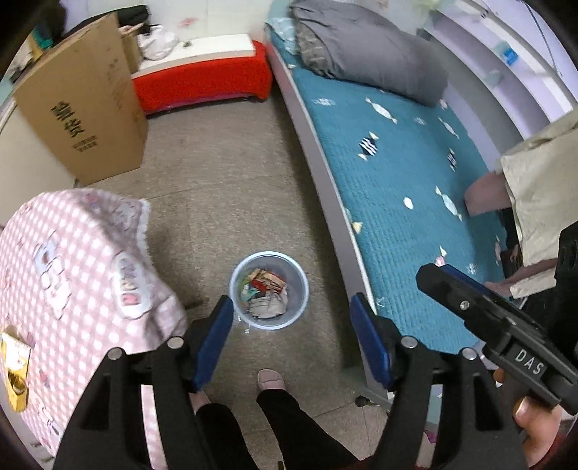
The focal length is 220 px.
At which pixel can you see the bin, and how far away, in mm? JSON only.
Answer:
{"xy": [269, 291], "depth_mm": 839}

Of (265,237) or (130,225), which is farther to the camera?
(265,237)

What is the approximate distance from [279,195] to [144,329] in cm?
91.8

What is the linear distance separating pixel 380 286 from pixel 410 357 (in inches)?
21.31

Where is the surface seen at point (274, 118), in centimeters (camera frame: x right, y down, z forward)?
(-9.8, -74.3, 119.2)

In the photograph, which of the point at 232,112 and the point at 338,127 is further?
the point at 232,112

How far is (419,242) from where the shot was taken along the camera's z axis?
0.63 m

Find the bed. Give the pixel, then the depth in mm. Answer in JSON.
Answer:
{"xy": [397, 187], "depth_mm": 675}

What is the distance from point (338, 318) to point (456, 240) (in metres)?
0.60

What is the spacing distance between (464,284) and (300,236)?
87.5 centimetres

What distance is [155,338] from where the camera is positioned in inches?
8.21

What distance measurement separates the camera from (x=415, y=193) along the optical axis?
2.261ft

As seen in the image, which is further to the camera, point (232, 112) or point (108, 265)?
point (232, 112)

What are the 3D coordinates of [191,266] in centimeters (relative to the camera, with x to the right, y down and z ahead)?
(-42.3, 10.5, 87.4)

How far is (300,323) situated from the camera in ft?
2.96

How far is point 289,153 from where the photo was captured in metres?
1.13

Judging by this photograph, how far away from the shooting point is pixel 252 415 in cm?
74.4

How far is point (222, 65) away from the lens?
0.84 meters

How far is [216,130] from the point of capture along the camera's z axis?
1.09 meters
